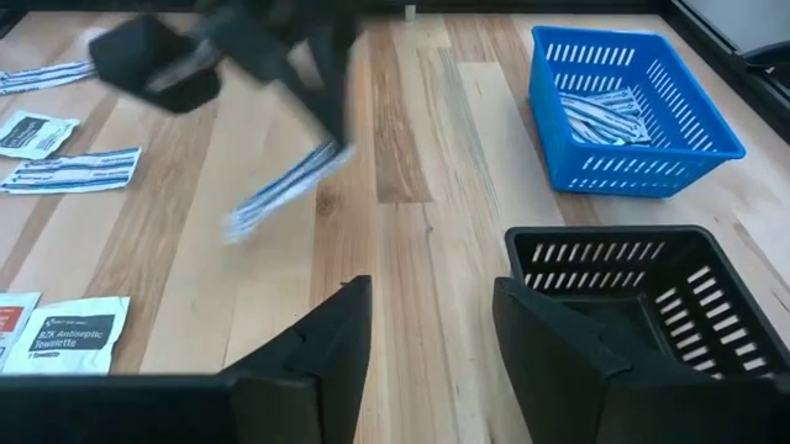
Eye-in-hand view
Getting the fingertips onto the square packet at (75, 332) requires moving 188 mm left, 79 mm down and 88 mm forward.
